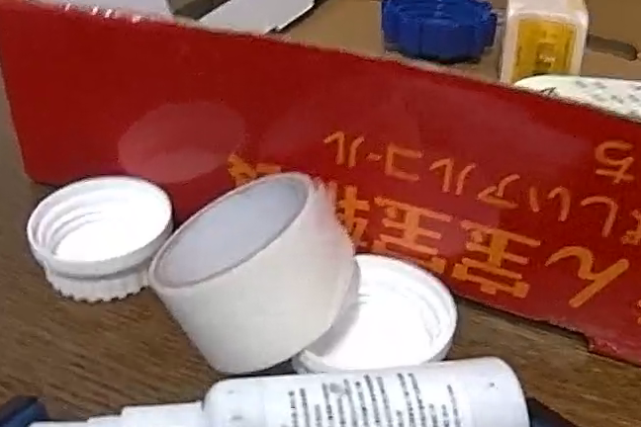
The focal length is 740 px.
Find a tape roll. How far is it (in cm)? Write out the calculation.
Location: (255, 274)
Endpoints: (182, 328), (336, 220)
Size in pixels = sqrt((336 - 182)^2 + (328 - 220)^2) = 188 px
True size ≈ 4.2 cm
Depth = focal length * true size / size in pixels = 740 * 4.2 / 188 = 16.5 cm
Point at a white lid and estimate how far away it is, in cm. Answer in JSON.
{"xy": [96, 233], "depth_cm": 20.0}
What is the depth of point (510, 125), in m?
0.15
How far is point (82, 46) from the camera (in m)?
0.20
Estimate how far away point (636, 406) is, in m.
0.16
